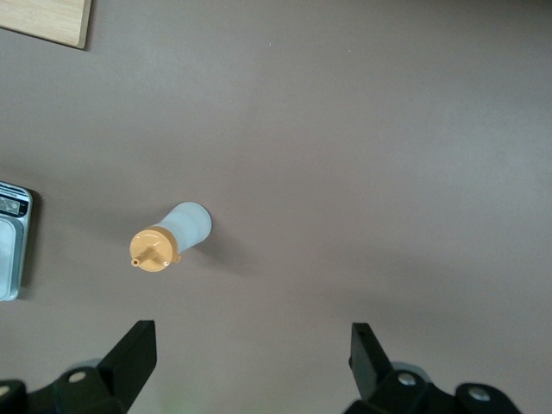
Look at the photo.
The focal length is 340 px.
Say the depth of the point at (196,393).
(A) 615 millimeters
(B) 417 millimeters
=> A
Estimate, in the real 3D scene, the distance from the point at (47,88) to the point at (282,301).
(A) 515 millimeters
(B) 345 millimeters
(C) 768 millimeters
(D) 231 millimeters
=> A
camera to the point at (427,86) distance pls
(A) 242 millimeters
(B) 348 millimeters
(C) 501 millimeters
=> C
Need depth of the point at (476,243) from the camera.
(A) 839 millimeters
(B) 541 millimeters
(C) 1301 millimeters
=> B
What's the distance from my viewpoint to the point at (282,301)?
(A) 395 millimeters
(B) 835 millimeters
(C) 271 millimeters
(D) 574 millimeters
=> D
